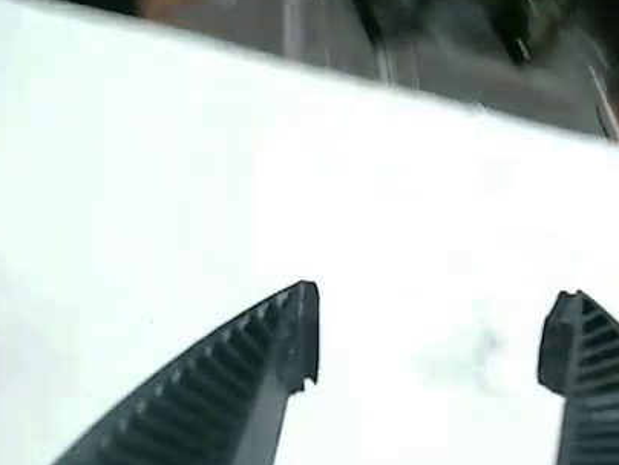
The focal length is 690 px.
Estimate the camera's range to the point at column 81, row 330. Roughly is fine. Approx. 30 cm
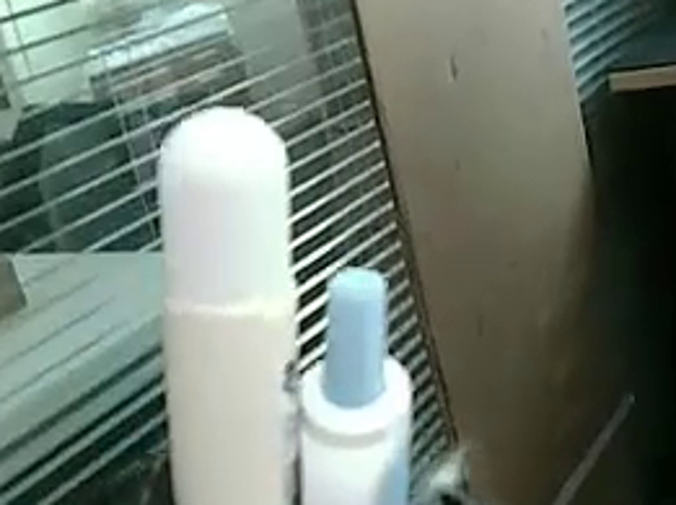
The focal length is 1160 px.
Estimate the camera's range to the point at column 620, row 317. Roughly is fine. Approx. 174 cm
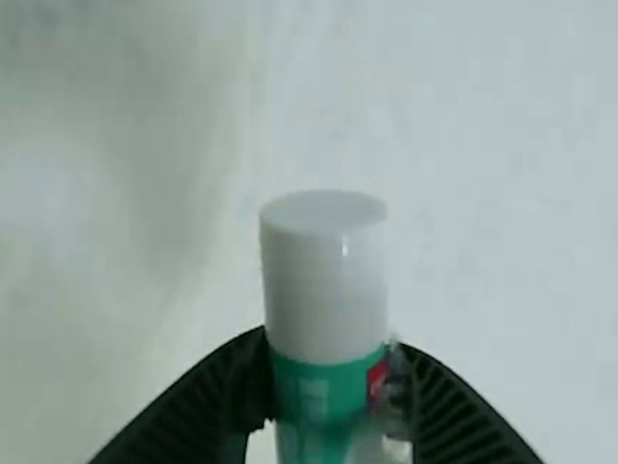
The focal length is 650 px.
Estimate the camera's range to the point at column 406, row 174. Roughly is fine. Approx. 22 cm
